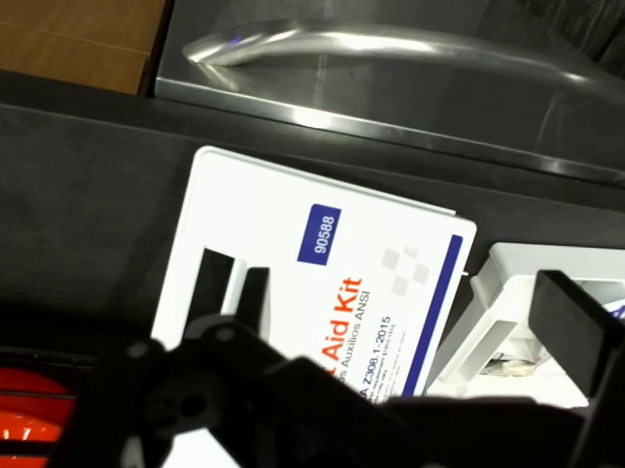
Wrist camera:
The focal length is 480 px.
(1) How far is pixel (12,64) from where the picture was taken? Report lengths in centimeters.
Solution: Estimated at 34.1 cm.
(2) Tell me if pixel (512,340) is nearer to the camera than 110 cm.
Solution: Yep.
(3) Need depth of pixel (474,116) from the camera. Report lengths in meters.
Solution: Pixel (474,116) sits about 0.398 m away.
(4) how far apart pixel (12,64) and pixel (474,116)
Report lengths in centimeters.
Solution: That's roughly 35.3 cm.
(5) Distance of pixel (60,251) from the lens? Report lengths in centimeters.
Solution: Looks like 34.6 cm.
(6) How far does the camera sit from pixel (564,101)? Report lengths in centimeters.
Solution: Maybe 45.9 cm.
